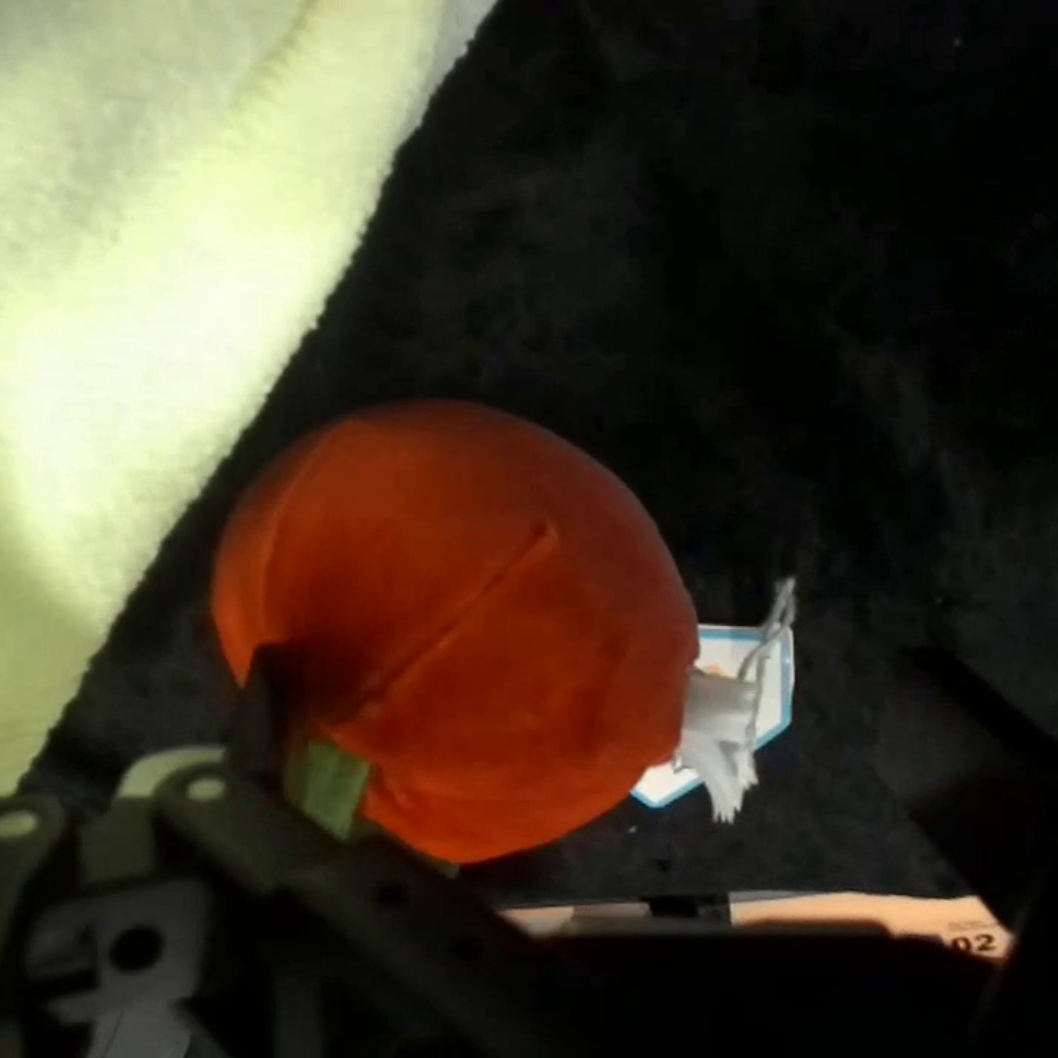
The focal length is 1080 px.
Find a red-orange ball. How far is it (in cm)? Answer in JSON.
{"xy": [465, 617], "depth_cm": 15.5}
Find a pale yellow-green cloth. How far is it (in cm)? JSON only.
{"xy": [156, 324], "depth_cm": 13.2}
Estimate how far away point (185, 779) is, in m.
0.115
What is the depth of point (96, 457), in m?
0.138
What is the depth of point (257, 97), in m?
0.120
